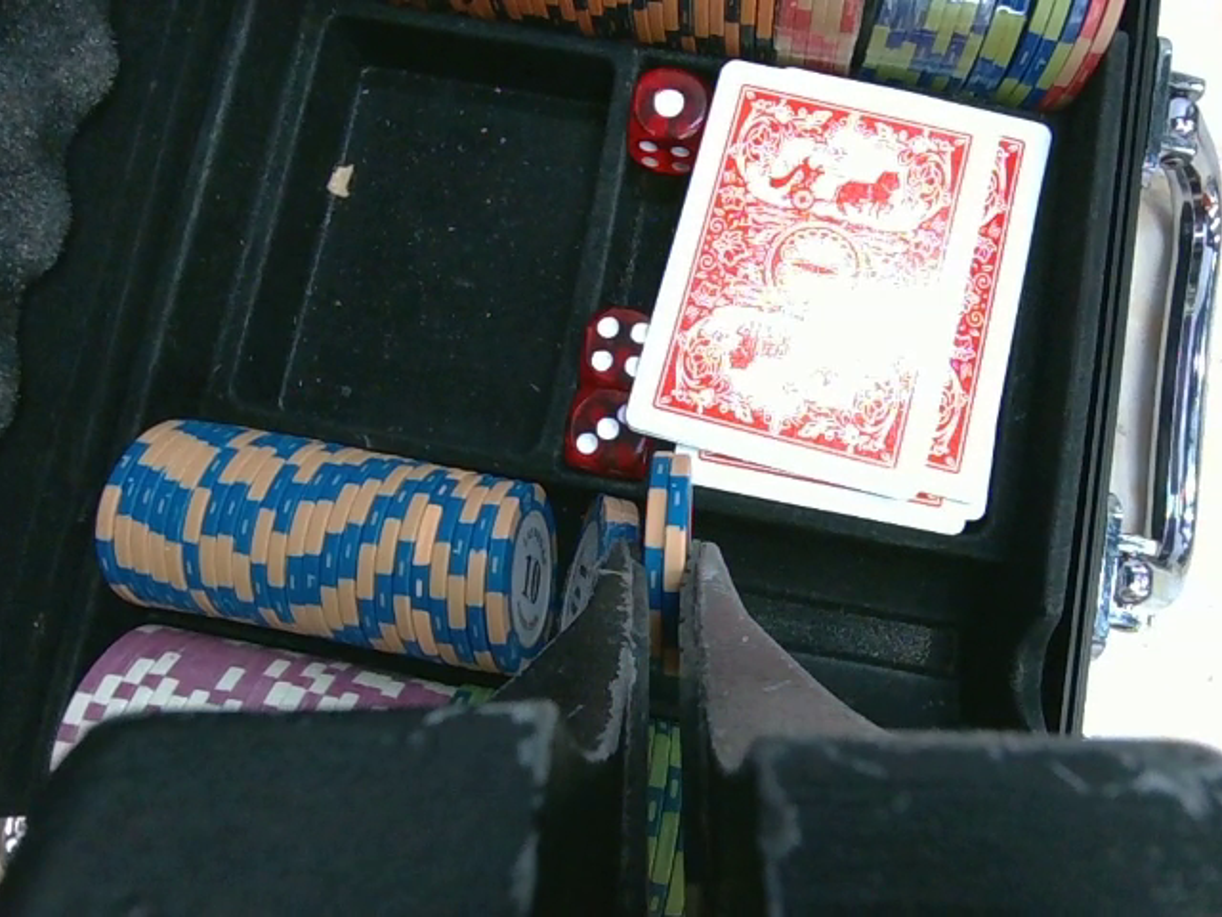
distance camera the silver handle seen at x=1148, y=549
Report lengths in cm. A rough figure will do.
Around 17 cm.
